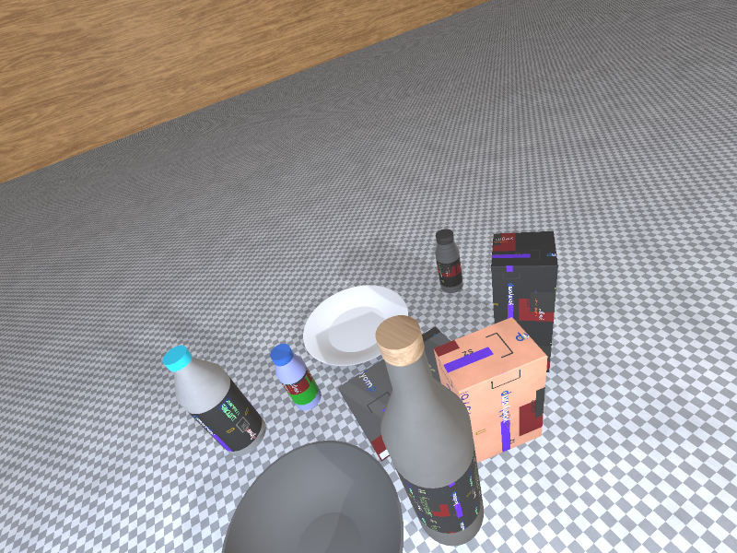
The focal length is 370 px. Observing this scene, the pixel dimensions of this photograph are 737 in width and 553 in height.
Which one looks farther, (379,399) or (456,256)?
(456,256)

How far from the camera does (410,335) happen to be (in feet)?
0.782

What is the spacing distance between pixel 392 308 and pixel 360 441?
24.8 centimetres

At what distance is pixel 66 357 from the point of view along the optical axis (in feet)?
2.770

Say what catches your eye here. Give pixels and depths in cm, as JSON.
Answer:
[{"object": "bottle", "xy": [429, 438], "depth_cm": 27.6}]

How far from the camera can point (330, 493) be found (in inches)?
18.07

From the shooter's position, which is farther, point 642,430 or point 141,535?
point 141,535

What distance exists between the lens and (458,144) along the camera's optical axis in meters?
1.223

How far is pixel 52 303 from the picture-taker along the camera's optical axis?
1.069 m

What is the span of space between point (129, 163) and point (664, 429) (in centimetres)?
270.0

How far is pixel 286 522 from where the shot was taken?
1.458ft

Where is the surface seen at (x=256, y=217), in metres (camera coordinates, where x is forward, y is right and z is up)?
(1.178, -0.357, 0.189)

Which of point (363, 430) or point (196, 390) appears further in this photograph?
point (363, 430)

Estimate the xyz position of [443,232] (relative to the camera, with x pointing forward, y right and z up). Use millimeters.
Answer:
(639, 130, 76)

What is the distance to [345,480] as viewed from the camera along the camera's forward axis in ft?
1.499

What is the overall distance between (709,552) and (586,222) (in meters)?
0.563

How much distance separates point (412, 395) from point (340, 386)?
0.326 meters

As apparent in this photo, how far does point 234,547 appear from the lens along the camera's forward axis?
400 millimetres
